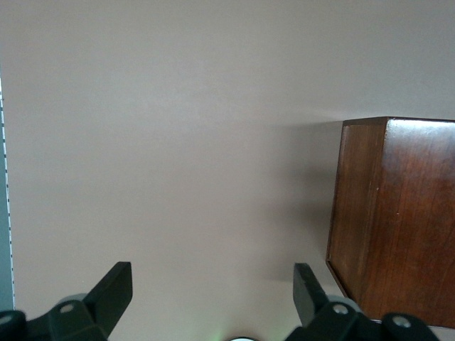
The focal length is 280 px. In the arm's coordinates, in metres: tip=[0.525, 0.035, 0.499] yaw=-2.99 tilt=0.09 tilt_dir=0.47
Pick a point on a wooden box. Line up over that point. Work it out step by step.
Wooden box: at (391, 250)
Spot straight below the gripper: (243, 174)
Gap right in the image ≈ 0.248 m
Gap up in the image ≈ -0.102 m
Image right, in the arm's axes = (cos(yaw), sin(yaw)) = (cos(-2.99), sin(-2.99)) = (-0.989, -0.151)
Image up, in the arm's axes = (-sin(yaw), cos(yaw)) = (0.151, -0.989)
Move = gap right × image right + gap up × image up = 0.248 × (-0.989, -0.151) + (-0.102) × (0.151, -0.989) = (-0.261, 0.063) m
Target = tip + move = (0.525, 0.035) + (-0.261, 0.063) = (0.264, 0.098) m
Length of the move = √((-0.261)² + 0.063²) = 0.268 m
Lined up to begin with (within 0.02 m)? 0.268 ≥ 0.02, so no
